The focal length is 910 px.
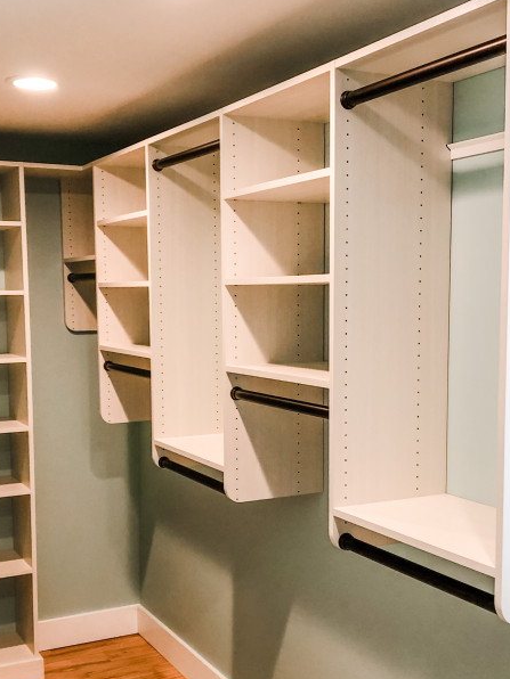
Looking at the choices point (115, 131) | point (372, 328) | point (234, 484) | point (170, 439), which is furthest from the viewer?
point (115, 131)

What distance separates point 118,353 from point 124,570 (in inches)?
50.1

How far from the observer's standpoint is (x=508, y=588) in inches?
64.0

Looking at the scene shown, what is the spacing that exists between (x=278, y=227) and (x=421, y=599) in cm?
114

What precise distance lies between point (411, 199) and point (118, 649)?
2865 mm

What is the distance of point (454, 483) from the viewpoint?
2.23 meters

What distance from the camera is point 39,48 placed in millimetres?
2563

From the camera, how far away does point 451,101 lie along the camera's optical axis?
2215 mm

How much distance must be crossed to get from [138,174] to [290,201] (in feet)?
4.12

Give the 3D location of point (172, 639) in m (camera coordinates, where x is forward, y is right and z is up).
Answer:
(3.96, -0.36, -1.33)

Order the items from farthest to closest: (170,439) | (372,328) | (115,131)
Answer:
(115,131), (170,439), (372,328)

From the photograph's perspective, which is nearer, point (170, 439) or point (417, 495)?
point (417, 495)

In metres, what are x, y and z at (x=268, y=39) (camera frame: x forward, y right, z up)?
(2.50, 0.04, 0.81)

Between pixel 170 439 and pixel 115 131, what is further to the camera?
pixel 115 131

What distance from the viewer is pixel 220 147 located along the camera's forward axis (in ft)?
8.58

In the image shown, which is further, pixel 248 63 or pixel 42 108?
pixel 42 108

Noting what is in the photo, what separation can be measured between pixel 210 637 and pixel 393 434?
5.93 ft

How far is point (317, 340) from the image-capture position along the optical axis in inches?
110

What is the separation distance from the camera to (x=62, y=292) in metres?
4.19

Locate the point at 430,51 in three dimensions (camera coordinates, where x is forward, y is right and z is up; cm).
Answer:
(196, 37, 60)

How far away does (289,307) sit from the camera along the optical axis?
2739 mm

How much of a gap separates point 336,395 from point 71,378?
2.39m

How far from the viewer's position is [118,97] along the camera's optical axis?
10.5 feet
